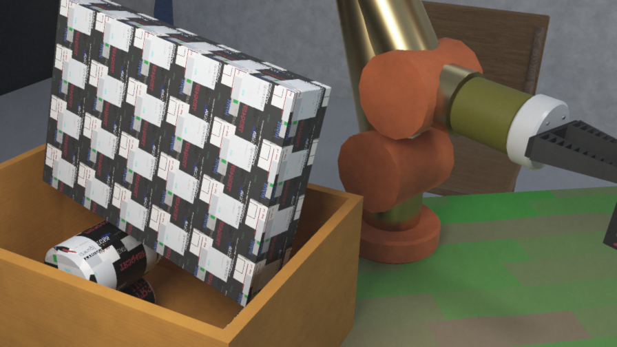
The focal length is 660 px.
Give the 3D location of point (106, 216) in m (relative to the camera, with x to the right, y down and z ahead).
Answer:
(-0.211, 0.045, 0.691)

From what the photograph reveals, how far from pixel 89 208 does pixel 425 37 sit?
0.433 meters

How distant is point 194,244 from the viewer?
24.59 inches

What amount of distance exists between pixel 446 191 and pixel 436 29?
0.541 meters

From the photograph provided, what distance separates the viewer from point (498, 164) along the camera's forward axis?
6.172 feet

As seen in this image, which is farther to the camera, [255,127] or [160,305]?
[160,305]

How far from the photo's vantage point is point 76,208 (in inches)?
33.03

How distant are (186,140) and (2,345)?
259 millimetres

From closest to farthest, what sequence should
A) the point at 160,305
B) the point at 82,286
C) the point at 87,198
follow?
1. the point at 82,286
2. the point at 87,198
3. the point at 160,305

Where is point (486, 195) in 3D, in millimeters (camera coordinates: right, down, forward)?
(288, 35, 1070)

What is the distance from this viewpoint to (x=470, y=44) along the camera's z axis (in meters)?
1.966

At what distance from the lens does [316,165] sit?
2.914 m

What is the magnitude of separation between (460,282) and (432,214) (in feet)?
0.397

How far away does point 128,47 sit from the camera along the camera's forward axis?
0.628 meters

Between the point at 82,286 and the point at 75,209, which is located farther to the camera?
the point at 75,209

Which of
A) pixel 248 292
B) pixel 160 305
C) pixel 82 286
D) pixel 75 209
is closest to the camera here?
pixel 82 286

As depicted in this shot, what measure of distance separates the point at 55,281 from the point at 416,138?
1.580ft

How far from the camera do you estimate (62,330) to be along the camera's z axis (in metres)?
0.564

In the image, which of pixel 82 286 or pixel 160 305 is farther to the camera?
pixel 160 305

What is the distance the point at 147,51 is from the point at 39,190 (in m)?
0.265

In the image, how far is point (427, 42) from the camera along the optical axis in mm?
793

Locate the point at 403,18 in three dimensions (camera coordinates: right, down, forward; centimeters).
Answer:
(11.3, -18.5, 78.7)

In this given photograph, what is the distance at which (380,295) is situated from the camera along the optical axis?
2.680ft
